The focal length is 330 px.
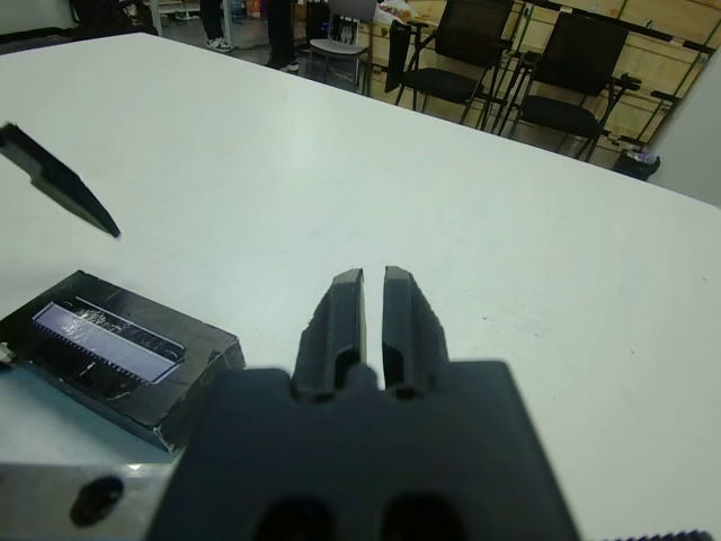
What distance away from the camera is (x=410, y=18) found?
207.8cm

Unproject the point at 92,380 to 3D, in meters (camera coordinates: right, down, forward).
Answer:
(-0.127, 0.041, 0.150)

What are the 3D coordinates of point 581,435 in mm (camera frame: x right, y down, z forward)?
(117, 82, 185)

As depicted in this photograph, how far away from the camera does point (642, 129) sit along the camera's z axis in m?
1.870

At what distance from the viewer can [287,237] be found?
0.896ft

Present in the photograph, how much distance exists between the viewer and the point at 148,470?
0.147 metres

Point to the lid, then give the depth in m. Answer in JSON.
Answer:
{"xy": [107, 331], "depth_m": 0.167}

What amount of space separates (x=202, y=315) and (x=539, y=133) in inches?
91.99

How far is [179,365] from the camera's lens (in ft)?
0.523

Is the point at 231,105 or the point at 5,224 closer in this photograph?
the point at 5,224

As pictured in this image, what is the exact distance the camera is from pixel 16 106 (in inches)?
14.94

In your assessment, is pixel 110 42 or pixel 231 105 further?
pixel 110 42

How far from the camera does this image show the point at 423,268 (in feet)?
0.880

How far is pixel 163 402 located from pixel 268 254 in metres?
0.134

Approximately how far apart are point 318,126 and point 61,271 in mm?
333

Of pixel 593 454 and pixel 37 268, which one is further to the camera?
pixel 37 268

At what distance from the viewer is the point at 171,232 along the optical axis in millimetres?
259

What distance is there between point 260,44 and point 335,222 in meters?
3.688
